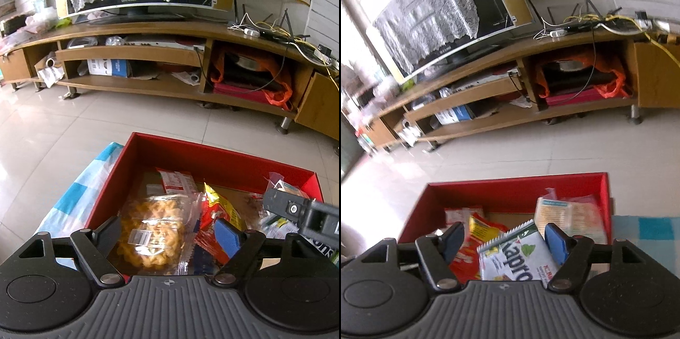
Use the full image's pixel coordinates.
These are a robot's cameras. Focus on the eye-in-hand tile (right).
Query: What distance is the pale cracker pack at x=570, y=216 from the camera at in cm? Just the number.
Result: 18.1
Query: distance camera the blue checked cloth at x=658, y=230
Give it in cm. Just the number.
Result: 19.1
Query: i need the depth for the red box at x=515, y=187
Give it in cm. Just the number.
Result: 25.4
